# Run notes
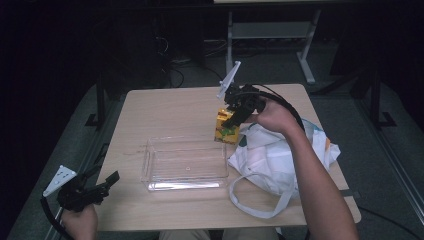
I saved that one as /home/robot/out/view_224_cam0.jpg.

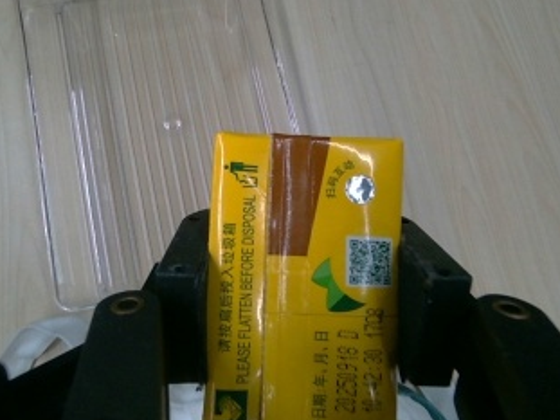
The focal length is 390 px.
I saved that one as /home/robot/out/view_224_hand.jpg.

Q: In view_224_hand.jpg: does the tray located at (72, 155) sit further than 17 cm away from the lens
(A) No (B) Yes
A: B
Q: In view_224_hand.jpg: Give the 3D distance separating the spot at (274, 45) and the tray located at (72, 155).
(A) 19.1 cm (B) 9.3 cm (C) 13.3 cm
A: A
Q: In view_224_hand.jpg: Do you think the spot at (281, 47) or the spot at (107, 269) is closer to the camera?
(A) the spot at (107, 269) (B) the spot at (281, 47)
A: A
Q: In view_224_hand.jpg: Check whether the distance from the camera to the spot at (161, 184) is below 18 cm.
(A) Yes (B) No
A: B
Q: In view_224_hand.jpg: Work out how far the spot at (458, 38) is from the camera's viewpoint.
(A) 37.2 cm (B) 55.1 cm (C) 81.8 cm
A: A
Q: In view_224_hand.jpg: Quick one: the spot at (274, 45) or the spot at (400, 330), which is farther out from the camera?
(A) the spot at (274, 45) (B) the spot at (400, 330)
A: A
